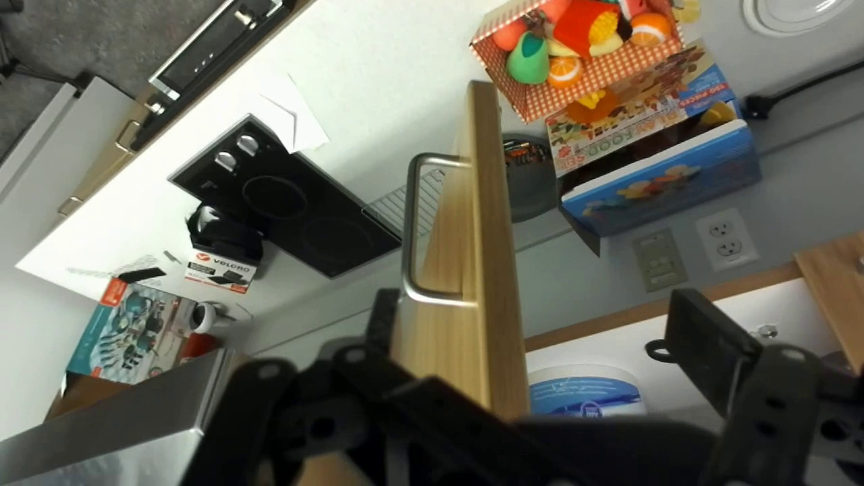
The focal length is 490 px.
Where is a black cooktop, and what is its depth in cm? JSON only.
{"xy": [289, 195], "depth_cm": 114.1}
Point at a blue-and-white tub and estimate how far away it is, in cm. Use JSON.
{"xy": [583, 391], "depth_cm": 57.2}
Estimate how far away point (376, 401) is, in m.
0.10
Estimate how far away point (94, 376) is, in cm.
130.3
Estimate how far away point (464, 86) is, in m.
0.91
